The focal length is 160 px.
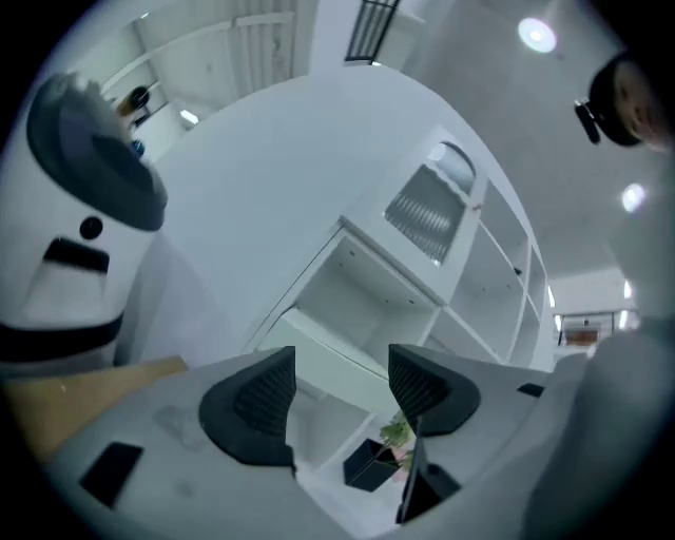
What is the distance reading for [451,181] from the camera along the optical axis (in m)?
0.36

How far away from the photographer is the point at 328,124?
57.2cm

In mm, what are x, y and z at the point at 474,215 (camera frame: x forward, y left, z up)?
(361, -383, 152)

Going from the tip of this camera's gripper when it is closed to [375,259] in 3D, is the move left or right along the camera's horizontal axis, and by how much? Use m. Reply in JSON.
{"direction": "right", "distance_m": 0.062}

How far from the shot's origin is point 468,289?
2.011 feet

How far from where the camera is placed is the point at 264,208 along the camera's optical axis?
1.487 feet

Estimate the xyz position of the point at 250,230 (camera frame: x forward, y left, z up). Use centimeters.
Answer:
(43.3, 26.6, 11.5)

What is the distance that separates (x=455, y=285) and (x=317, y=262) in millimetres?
298

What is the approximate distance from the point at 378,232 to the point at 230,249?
1.355 feet

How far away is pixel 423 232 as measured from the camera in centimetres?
31.6

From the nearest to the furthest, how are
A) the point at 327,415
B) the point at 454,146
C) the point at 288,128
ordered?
the point at 327,415, the point at 454,146, the point at 288,128

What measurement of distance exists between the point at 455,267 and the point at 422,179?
0.23 meters

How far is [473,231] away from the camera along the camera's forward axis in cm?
34.8

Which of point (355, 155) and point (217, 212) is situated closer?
point (217, 212)

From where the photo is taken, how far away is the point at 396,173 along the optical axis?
327 mm

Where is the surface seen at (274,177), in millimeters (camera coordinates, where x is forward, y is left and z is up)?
(481, 222, 314)

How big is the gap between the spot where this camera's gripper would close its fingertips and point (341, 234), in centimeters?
21.5

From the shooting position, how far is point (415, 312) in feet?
1.17

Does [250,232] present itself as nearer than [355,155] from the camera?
Yes

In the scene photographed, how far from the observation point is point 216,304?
384 mm

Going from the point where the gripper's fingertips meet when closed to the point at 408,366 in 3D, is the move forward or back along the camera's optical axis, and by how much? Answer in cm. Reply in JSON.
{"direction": "back", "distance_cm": 4.3}

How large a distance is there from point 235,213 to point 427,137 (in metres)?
0.67

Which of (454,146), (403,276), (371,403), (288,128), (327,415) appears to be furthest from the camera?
(288,128)

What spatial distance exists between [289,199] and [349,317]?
0.42 metres

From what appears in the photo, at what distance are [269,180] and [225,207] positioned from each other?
0.562ft

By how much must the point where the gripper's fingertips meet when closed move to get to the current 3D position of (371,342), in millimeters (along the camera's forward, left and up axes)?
(338, -89, -167)

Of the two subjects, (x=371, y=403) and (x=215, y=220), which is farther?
(x=215, y=220)
